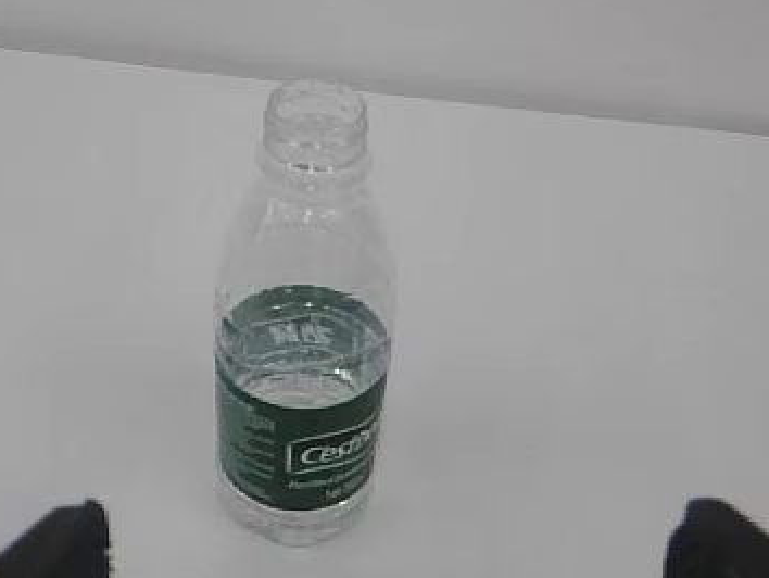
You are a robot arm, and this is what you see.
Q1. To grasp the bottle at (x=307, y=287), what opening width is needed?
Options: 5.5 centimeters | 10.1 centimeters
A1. 5.5 centimeters

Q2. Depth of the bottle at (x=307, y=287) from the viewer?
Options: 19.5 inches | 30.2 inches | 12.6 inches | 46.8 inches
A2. 12.6 inches

